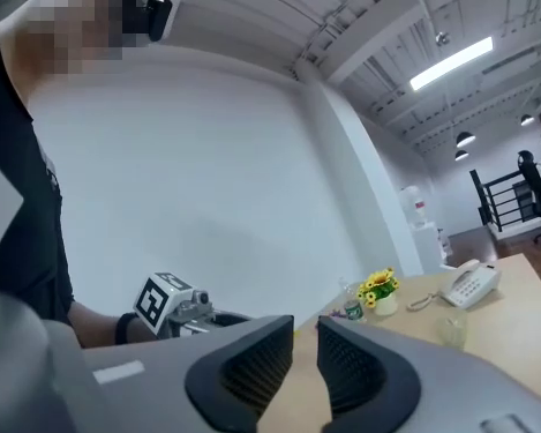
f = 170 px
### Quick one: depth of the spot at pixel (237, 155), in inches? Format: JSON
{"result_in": 40.0}

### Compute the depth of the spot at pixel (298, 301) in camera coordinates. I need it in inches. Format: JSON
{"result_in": 33.9}

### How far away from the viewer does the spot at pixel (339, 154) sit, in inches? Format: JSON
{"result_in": 53.1}

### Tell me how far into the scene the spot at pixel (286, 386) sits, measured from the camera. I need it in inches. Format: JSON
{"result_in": 15.7}

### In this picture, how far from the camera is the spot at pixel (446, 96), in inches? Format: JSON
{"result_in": 84.3}

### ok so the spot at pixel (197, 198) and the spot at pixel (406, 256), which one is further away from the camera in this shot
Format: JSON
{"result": "spot at pixel (406, 256)"}

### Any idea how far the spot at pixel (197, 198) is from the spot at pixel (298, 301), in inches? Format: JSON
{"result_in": 28.7}

